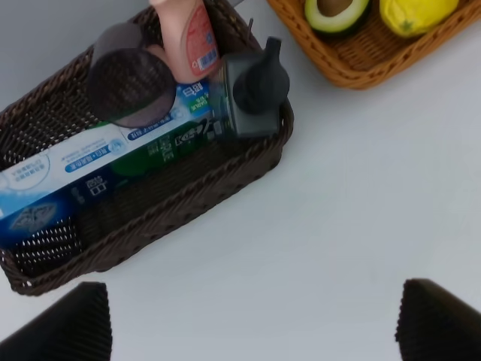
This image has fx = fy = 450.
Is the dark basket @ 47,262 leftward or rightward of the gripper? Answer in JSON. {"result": "left"}
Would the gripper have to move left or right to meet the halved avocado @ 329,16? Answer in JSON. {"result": "right"}
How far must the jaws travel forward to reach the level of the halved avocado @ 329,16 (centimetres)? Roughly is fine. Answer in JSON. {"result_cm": 35}
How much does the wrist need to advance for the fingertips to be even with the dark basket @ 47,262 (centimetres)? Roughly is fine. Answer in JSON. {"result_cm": 26}
